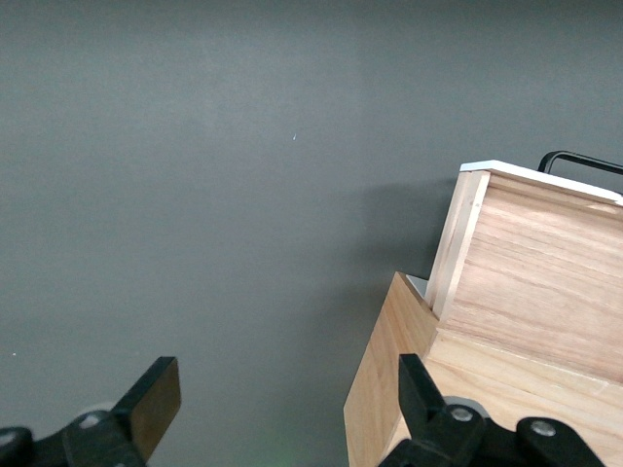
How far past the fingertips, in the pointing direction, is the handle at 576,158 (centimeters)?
25.3 centimeters ahead.
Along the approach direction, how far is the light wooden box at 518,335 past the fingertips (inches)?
About 12.0 inches.
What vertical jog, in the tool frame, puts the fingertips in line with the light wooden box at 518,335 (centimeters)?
Move the gripper 8.8 centimeters down.
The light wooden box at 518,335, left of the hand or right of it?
Easy: right.
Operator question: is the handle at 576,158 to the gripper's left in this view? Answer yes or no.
No
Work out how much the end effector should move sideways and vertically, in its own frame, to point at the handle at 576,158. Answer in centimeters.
The gripper should go 29.4 centimeters right and 12.7 centimeters up.
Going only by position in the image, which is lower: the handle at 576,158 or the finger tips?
The finger tips are lower in the image.
